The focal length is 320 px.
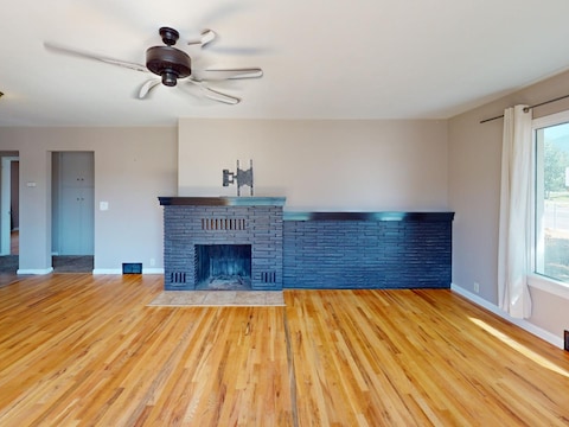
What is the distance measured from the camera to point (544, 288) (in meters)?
3.12

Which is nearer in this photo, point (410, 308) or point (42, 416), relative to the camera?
point (42, 416)

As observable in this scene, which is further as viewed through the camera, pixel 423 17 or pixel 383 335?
pixel 383 335

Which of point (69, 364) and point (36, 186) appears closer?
point (69, 364)

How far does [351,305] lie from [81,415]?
2.90 meters

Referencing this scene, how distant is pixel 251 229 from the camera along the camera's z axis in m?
4.47

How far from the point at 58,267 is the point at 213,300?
360 cm

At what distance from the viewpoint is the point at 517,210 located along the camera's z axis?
325 centimetres

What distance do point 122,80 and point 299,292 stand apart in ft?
10.9

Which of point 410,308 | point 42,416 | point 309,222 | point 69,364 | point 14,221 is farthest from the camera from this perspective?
point 14,221

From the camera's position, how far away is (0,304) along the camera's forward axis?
373 cm

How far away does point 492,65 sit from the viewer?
2.85 m

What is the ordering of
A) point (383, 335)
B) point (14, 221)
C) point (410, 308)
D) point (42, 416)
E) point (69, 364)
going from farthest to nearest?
point (14, 221) > point (410, 308) > point (383, 335) > point (69, 364) > point (42, 416)

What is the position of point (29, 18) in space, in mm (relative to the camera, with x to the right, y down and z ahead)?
(-1674, -1277, 2019)

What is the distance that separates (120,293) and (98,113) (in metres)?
2.53

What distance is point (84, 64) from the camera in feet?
8.97

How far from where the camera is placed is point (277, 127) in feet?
15.6

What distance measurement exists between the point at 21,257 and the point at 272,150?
4568 mm

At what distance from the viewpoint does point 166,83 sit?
2285 mm

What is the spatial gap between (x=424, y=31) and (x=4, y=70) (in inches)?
142

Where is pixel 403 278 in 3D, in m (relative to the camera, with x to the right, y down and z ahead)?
(1.73, 0.94, 4.67)

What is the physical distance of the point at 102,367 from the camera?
2414mm

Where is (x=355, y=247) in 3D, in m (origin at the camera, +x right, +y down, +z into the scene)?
(1.02, 0.49, 4.65)
